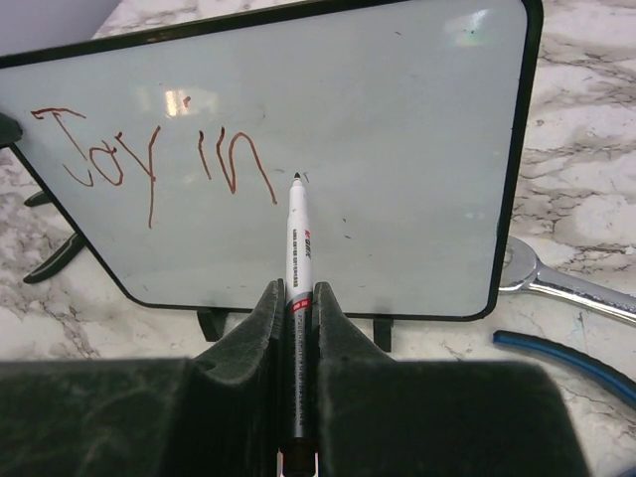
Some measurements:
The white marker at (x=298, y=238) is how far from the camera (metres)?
0.155 metres
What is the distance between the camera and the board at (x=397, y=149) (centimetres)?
19.0 centimetres
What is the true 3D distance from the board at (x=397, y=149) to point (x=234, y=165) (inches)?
3.7 inches
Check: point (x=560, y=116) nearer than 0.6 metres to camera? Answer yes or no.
Yes
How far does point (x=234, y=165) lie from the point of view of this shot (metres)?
0.223 metres
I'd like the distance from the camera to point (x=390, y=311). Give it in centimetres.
28.0 centimetres
